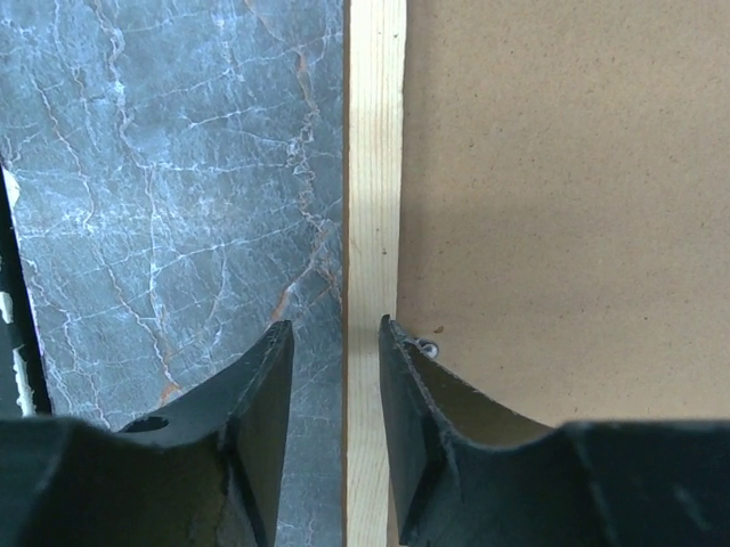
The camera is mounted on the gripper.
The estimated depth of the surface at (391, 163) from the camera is 143 millimetres.
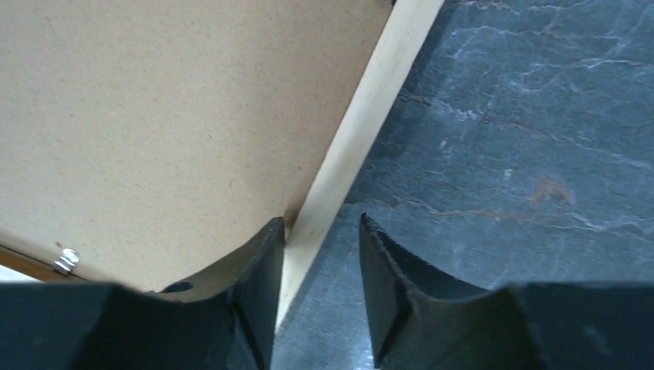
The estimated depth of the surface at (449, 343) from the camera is 50 millimetres.
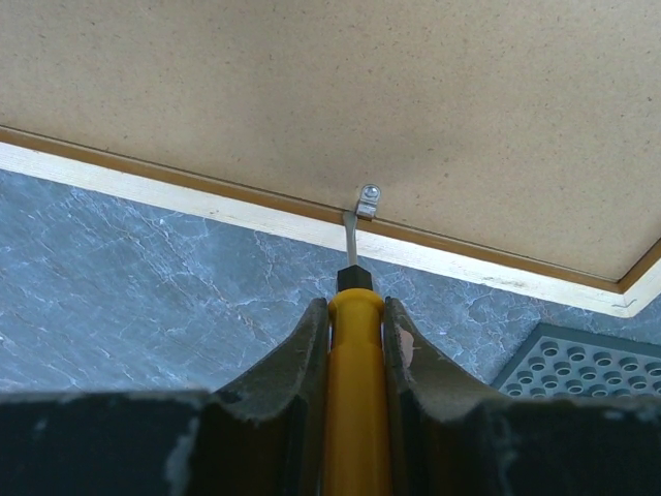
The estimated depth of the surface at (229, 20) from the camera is 149 millimetres.
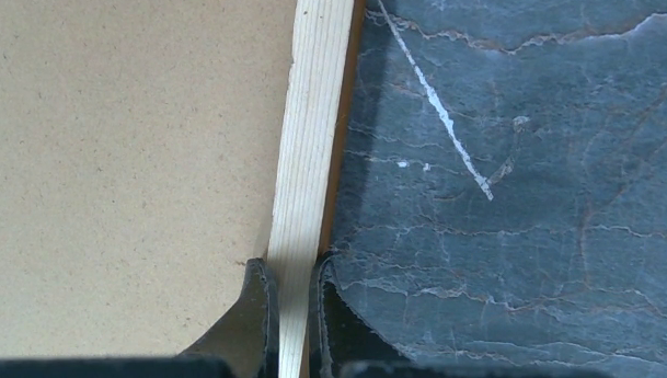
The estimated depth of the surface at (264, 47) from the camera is 140 millimetres.
